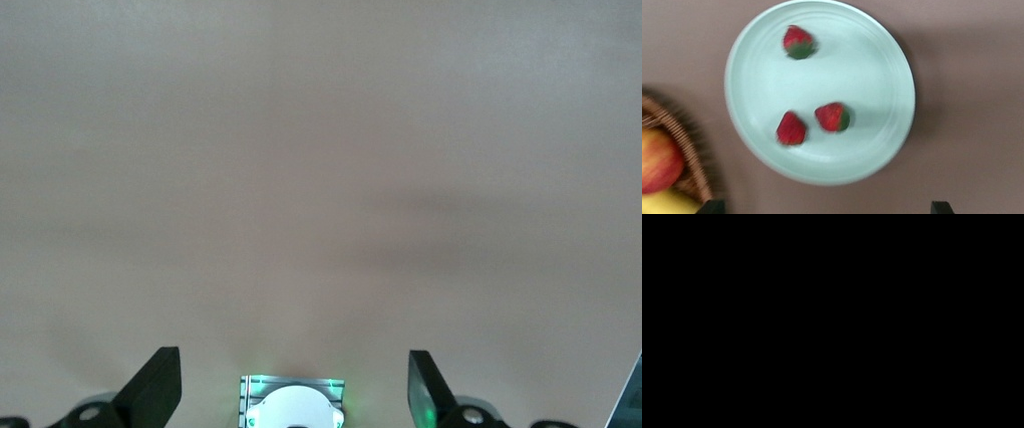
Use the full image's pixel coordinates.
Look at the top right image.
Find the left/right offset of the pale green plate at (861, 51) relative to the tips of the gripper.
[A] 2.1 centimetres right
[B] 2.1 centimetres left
[A] 2.1 centimetres right

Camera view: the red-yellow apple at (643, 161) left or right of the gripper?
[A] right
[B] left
[B] left

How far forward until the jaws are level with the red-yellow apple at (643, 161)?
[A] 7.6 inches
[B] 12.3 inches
[A] 7.6 inches

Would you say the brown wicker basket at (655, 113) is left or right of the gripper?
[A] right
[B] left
[B] left

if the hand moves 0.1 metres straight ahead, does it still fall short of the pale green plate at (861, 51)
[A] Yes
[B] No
[A] Yes

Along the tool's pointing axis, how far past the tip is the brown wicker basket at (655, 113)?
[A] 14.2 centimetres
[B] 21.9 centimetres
[B] 21.9 centimetres

